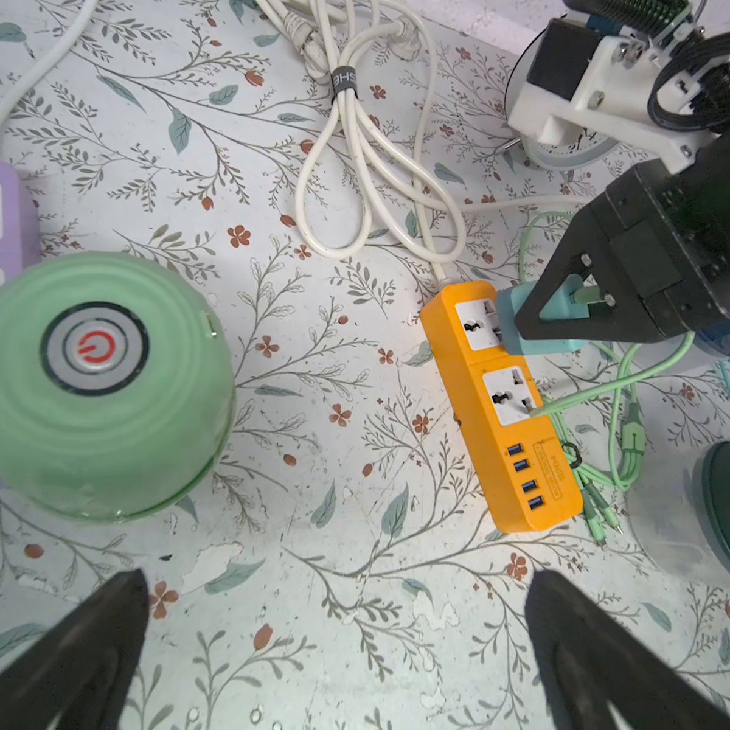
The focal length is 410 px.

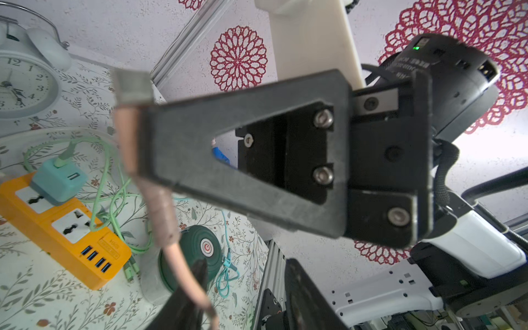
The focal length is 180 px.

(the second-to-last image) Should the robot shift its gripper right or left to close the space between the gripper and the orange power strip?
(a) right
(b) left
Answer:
(a)
